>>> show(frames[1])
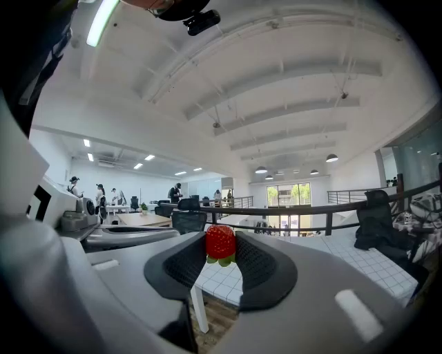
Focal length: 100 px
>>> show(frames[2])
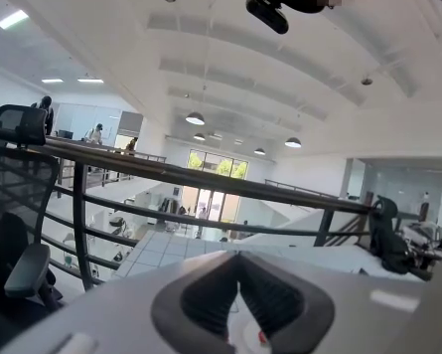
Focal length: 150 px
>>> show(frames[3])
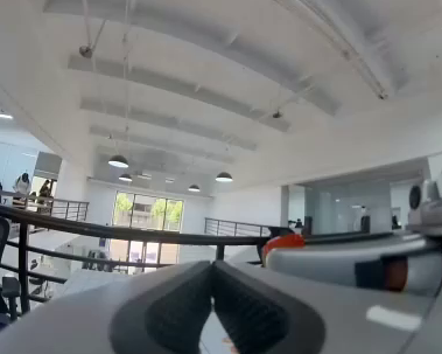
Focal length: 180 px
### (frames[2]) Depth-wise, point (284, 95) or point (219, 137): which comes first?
point (284, 95)

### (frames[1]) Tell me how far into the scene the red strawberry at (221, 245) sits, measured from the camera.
0.09 metres

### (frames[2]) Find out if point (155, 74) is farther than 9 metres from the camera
no

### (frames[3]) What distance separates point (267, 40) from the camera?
2.24 metres

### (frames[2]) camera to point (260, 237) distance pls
2.36 metres

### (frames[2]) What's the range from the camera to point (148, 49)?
2.83 metres

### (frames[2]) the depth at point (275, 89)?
3.89 metres

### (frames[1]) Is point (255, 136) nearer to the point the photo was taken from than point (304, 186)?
yes

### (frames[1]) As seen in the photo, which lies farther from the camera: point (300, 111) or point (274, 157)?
point (274, 157)

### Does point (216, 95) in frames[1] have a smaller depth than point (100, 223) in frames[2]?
yes

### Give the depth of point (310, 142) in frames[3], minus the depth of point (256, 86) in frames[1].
2.67 metres

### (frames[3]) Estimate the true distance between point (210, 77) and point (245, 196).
4.19 metres

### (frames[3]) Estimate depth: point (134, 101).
3.92 metres

